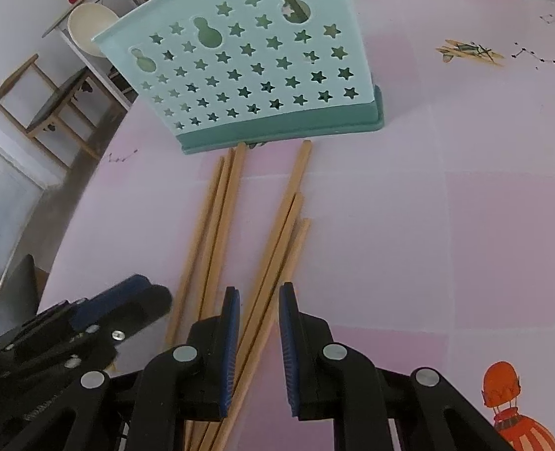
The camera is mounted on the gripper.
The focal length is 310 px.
[request] What distance separates the spot at pixel <483, 315> from the camera?
[reply] 126 millimeters
[request] how much deeper in the frame is the spot at pixel <68, 92> than the spot at pixel <186, 132>
[reply] 865 millimeters
[request] 240 millimeters: is the spot at pixel <413, 172> farther than that from the camera? (yes/no)
[reply] No
